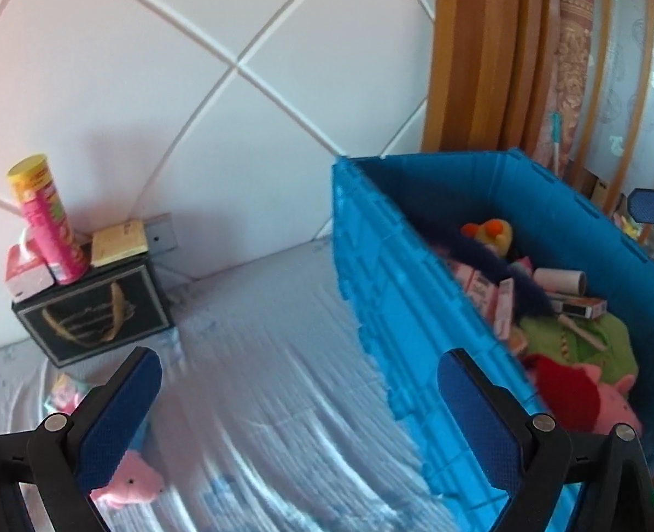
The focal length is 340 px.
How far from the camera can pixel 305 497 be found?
0.40 metres

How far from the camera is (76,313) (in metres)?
0.46

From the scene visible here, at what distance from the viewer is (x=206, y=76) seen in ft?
1.59

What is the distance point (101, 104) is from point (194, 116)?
0.556 feet

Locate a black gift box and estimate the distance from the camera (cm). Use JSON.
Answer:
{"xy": [93, 316], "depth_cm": 48.4}

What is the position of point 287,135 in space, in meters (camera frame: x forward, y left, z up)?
(0.639, 0.077, 0.261)

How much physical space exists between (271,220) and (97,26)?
21.27 inches

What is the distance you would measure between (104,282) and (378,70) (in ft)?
2.27

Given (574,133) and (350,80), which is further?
(574,133)

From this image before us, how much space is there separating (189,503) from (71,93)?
65.3 cm

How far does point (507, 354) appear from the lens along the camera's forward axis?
9.27 inches

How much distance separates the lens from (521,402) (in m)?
0.21

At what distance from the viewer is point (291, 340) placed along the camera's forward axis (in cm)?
61.5

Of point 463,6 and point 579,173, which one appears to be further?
point 579,173

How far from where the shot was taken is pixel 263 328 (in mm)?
630

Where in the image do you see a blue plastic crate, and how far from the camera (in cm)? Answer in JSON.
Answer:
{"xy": [395, 294], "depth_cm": 36.7}

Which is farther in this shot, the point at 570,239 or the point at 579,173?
the point at 579,173

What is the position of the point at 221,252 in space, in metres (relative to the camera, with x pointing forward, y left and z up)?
(0.719, 0.231, 0.029)

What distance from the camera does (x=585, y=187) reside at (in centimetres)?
120.9
